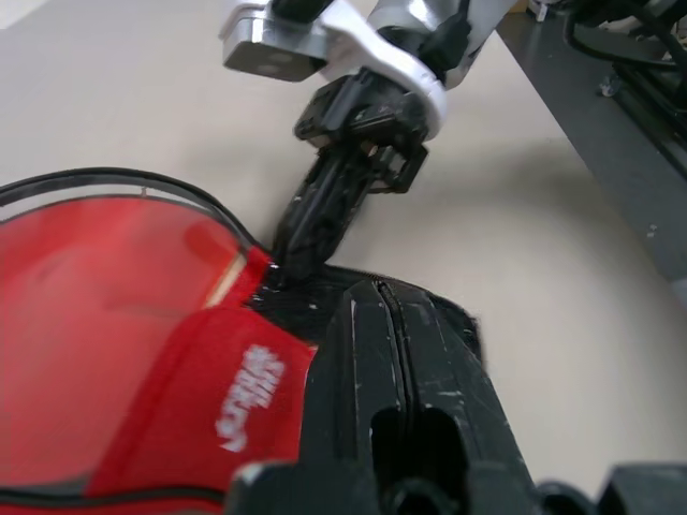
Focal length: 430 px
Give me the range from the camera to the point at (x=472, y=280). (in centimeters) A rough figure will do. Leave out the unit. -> 24
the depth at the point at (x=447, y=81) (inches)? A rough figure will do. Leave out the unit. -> 8
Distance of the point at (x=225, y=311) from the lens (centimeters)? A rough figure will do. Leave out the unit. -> 18
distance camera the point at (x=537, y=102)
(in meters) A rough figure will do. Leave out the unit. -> 0.37
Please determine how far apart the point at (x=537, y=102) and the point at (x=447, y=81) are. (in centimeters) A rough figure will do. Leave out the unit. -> 21
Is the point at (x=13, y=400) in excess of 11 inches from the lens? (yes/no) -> no
